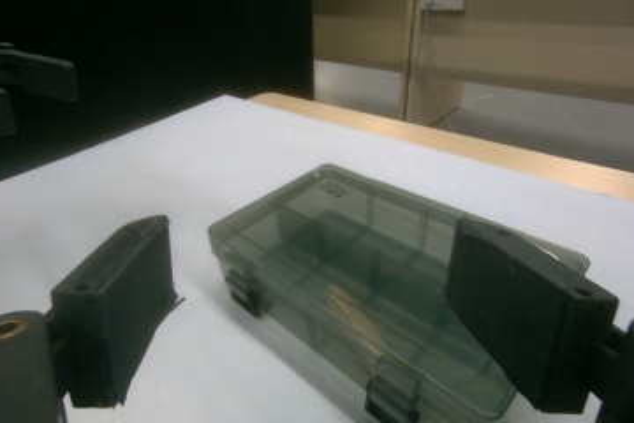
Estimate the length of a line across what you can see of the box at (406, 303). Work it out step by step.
Physical span ≈ 20.2 cm
Endpoints: (272, 192), (513, 393)
Apparent span = √((513 − 272)² + (393 − 192)²) = 314 px
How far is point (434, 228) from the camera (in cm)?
28.3
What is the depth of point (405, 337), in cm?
23.4
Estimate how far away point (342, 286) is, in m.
0.276
